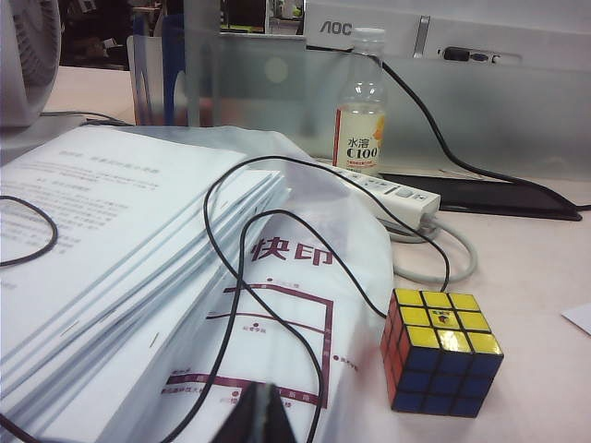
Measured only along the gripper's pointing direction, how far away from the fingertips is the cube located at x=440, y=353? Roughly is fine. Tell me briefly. Approx. 12 cm.
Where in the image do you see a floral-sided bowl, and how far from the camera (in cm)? I can't spot any floral-sided bowl.
